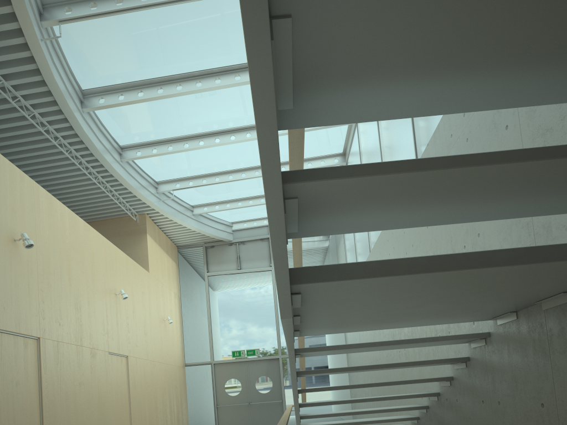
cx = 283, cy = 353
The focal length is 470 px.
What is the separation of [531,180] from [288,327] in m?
1.17

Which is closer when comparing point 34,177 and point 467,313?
point 467,313

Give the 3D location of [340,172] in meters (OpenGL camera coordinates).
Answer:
(0.16, 0.51, -1.33)

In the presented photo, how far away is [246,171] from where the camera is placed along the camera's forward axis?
1059 cm

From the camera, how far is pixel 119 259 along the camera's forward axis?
902cm

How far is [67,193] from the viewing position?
31.0 ft

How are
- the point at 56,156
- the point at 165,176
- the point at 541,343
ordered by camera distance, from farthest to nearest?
1. the point at 165,176
2. the point at 56,156
3. the point at 541,343

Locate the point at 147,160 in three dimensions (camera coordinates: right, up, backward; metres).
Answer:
(-2.75, 3.91, -9.52)

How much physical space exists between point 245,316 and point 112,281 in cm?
558

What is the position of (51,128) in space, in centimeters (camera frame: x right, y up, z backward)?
(-352, 340, -712)

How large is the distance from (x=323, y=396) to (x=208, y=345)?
366cm

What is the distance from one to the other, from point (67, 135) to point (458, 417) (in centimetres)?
719

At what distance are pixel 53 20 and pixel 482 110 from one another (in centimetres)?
617

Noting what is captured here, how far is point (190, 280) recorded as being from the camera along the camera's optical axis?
13.9m

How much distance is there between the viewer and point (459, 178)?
4.55 feet

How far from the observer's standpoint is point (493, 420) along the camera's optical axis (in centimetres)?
371

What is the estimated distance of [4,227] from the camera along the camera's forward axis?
17.7 feet

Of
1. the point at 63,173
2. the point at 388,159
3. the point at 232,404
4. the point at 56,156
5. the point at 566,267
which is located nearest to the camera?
the point at 566,267

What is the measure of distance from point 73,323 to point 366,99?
657 cm

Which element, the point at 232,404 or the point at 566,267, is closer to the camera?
the point at 566,267

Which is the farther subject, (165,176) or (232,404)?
(232,404)

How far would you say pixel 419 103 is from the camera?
4.15 ft

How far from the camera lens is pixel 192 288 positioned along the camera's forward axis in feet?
45.6
